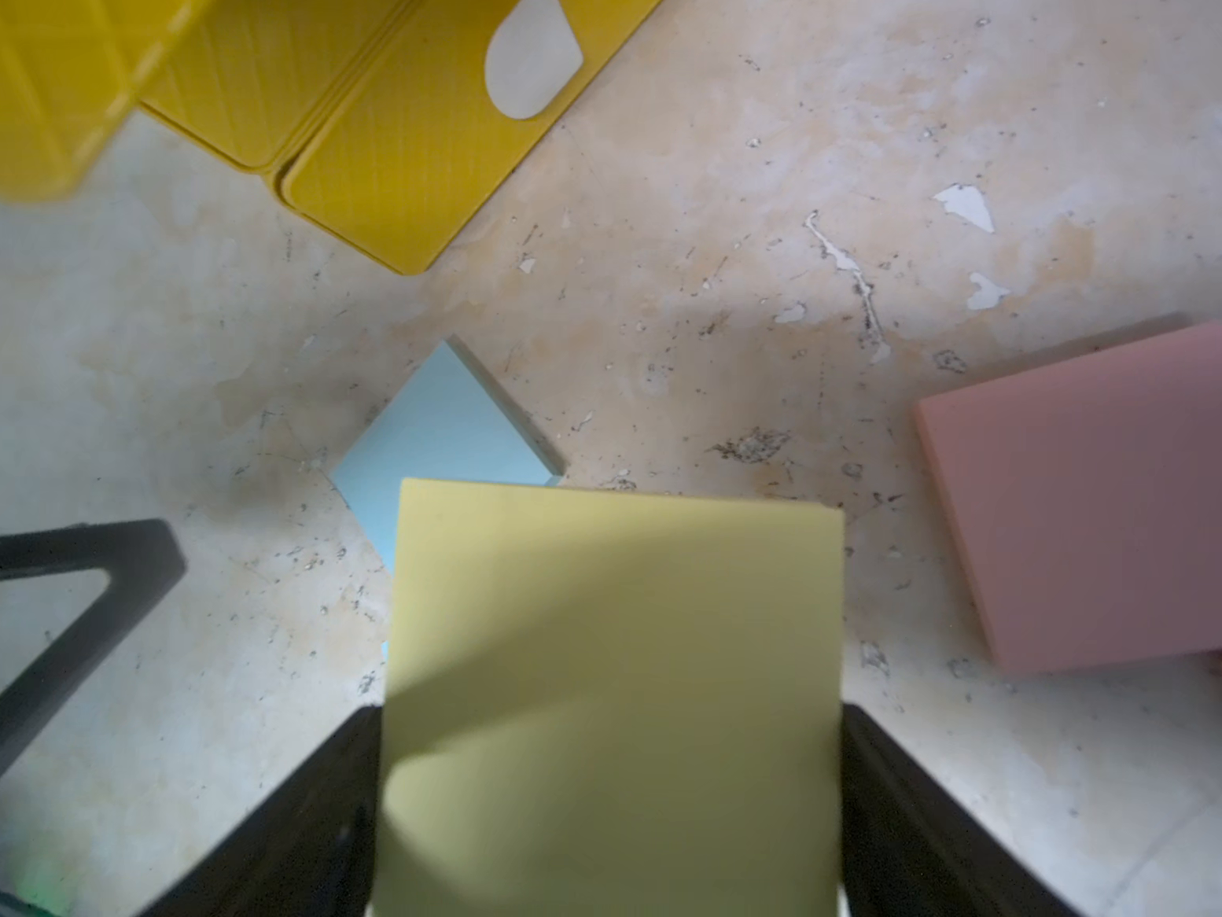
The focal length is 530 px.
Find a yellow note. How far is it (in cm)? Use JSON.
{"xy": [612, 748], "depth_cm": 7.9}
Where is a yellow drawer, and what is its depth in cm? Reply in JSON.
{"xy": [414, 152], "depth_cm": 19.1}
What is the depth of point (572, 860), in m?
0.077
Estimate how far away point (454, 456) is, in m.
0.210
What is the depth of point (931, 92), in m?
0.181
